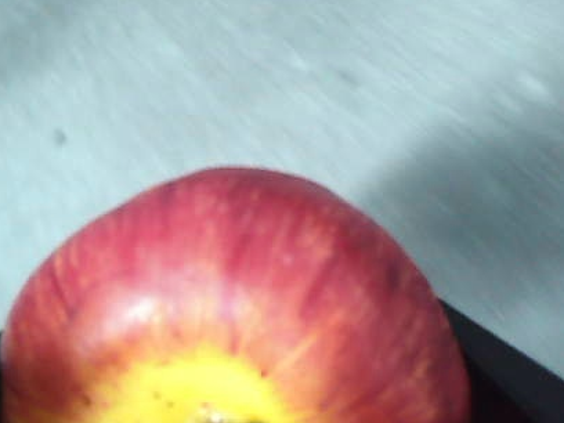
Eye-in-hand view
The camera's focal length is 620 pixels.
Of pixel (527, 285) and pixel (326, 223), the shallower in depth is pixel (326, 223).
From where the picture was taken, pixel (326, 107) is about 0.24 m away.
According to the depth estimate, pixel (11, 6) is 0.26 m from the camera.
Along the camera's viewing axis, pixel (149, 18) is 0.25 m out.
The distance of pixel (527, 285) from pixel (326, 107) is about 0.10 m.
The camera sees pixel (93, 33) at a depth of 0.25 m.
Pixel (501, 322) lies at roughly 0.23 m from the camera.
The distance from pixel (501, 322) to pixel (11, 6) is 0.23 m.
